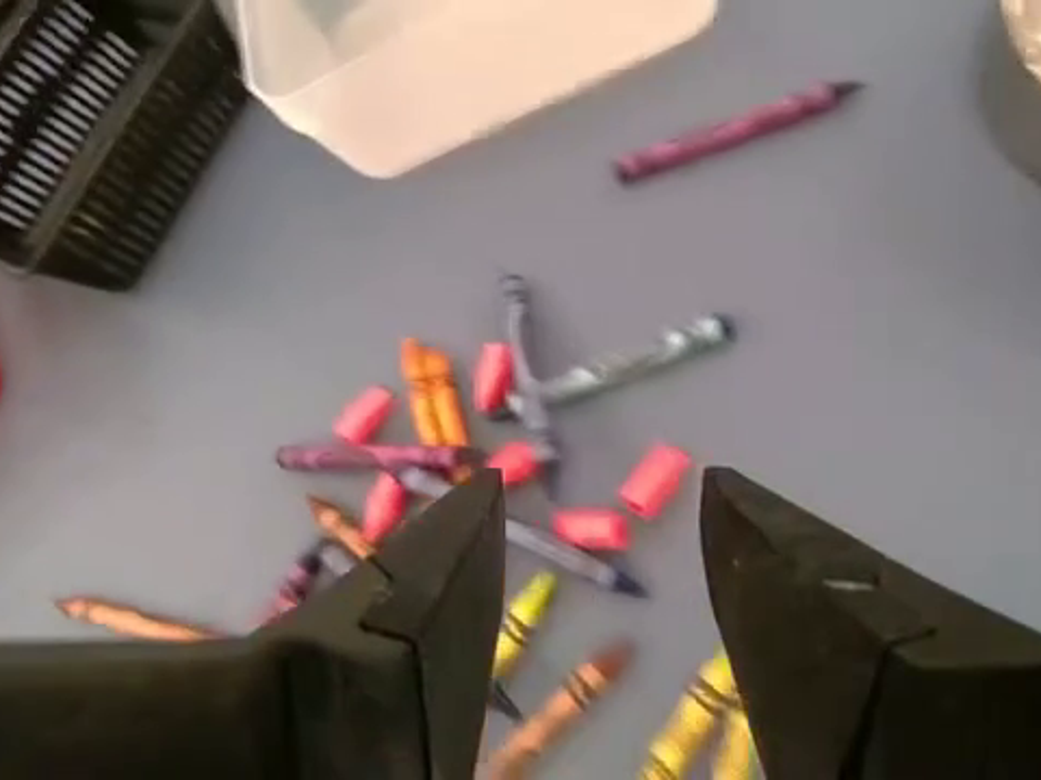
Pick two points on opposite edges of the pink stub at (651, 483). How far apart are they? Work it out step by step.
True size: about 2.5 cm
Edges: (631, 511), (677, 451)
Apparent size = sqrt((677 - 631)^2 + (511 - 451)^2) = 76 px
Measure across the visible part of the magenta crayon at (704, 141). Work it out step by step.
True size: about 9.4 cm
Edges: (616, 174), (863, 84)
Apparent size = sqrt((863 - 616)^2 + (174 - 84)^2) = 263 px
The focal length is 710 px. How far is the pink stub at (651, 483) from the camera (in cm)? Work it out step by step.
Depth = focal length * true size / apparent size = 710 * 2.5 / 76 = 23.4 cm
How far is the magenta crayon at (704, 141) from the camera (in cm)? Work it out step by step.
Depth = focal length * true size / apparent size = 710 * 9.4 / 263 = 25.4 cm
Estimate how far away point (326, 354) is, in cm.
29.3
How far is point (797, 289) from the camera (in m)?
0.242
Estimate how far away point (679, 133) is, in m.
0.274
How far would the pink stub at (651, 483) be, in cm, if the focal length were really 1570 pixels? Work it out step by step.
Depth = focal length * true size / apparent size = 1570 * 2.5 / 76 = 51.6 cm
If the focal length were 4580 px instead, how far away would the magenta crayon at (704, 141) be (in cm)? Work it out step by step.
Depth = focal length * true size / apparent size = 4580 * 9.4 / 263 = 163.7 cm
